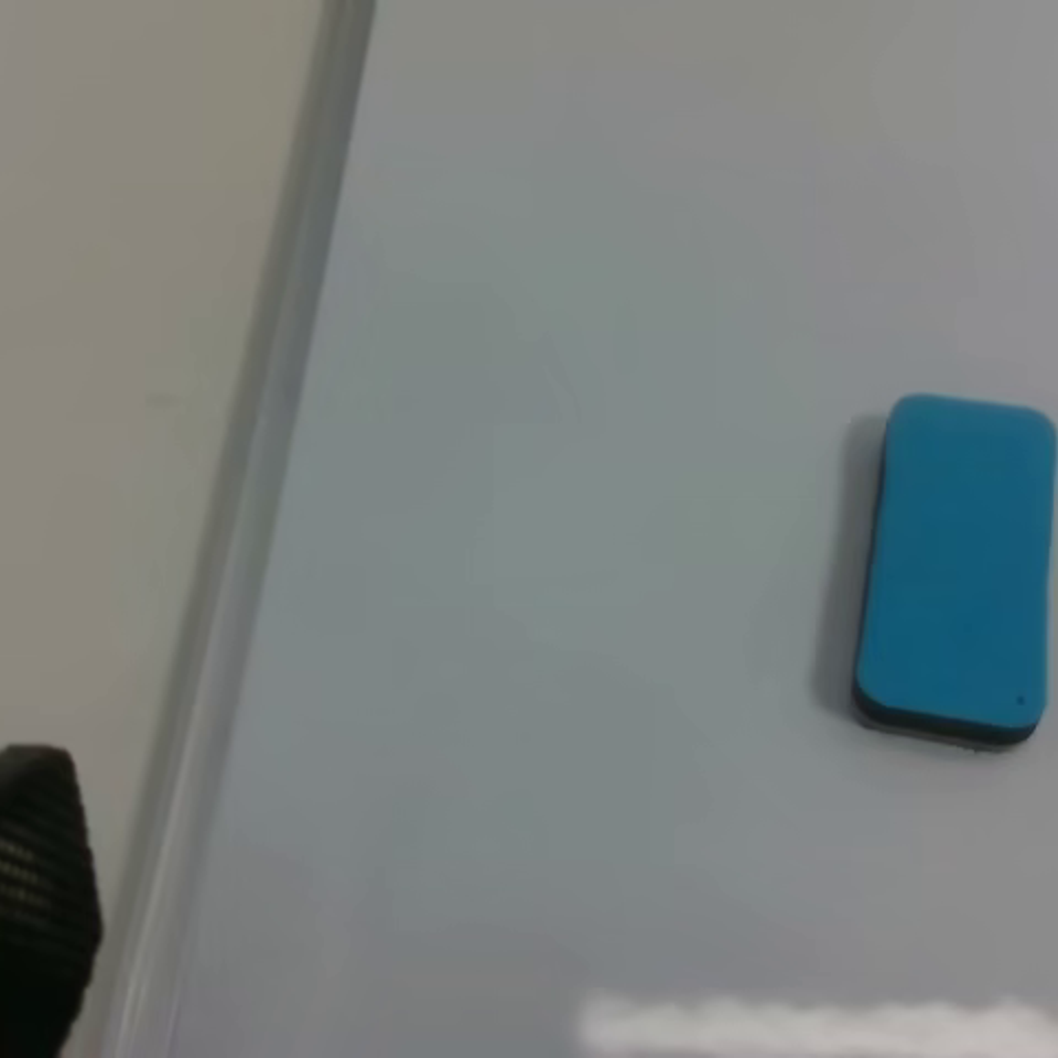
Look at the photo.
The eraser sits 40 centimeters from the camera.
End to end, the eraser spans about 11 centimeters.
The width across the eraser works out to 5 centimeters.
